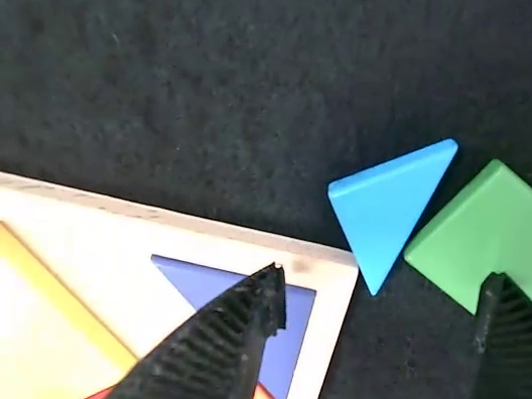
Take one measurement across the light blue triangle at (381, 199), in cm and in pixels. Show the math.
Actual span ≈ 2.3 cm
Edge pixels: (344, 178), (418, 220)
Span in pixels = √((418 − 344)² + (220 − 178)²) = 85 px
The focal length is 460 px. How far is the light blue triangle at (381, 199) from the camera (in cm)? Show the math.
Depth = focal length × actual span / span in pixels = 460 × 2.3 / 85 = 12.4 cm
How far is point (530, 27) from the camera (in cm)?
10.6
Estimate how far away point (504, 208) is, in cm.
11.5
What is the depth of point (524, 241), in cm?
11.8
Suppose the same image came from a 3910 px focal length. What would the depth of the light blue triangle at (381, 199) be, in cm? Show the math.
Depth = focal length × actual span / span in pixels = 3910 × 2.3 / 85 = 105.8 cm
